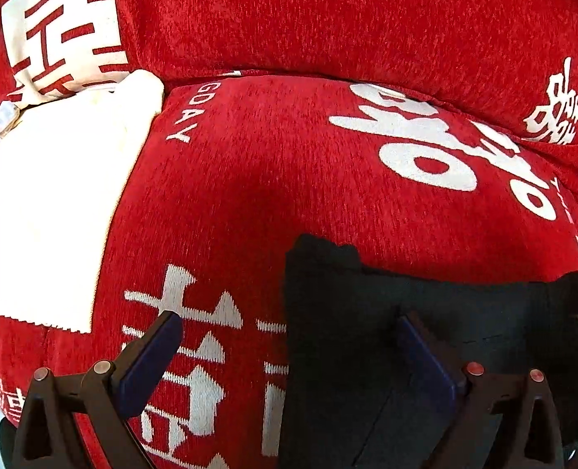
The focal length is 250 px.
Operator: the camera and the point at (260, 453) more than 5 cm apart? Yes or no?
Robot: Yes
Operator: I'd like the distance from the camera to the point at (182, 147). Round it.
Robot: Approx. 22 cm
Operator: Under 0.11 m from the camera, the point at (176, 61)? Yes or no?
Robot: No
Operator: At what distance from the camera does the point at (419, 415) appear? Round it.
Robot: Approx. 10 cm
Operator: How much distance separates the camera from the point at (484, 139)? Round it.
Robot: Approx. 25 cm
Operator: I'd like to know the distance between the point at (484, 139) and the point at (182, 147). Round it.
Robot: Approx. 37 cm
